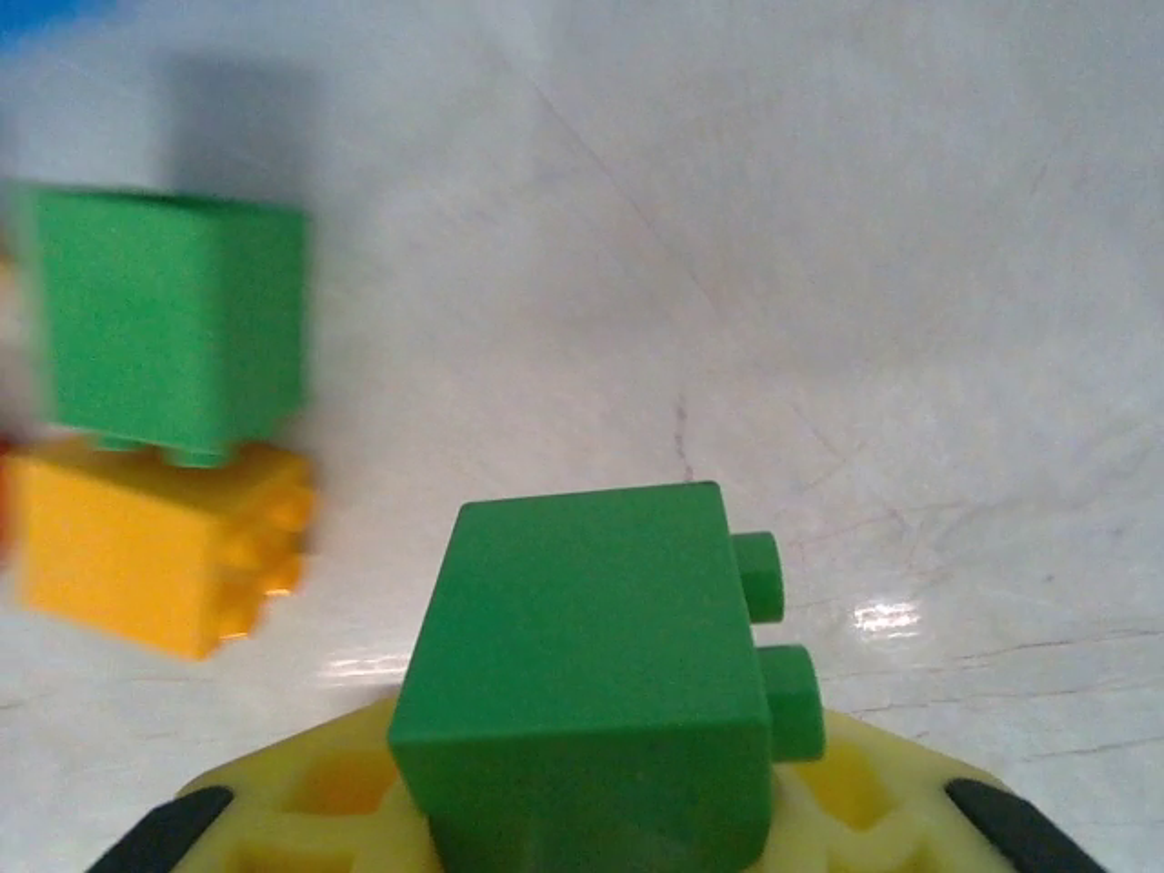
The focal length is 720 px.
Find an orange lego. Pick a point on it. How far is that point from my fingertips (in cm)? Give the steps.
Where the fingertips would meet: pixel (584, 708), depth ≈ 9.3 cm
Orange lego: pixel (164, 555), depth ≈ 12.4 cm
Forward = object depth − fingertip depth = 12.4 − 9.3 = 3.1 cm
Right of the fingertips ≈ -7.3 cm
Down from the fingertips ≈ -1.5 cm
Total distance = √(forward² + right² + down²) = √(3.1² + (-7.3)² + (-1.5)²) = 8.1 cm
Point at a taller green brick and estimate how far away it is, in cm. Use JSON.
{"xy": [171, 295], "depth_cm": 10.9}
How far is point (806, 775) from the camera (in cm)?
7.0
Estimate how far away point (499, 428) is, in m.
0.14
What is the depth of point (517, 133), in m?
0.12
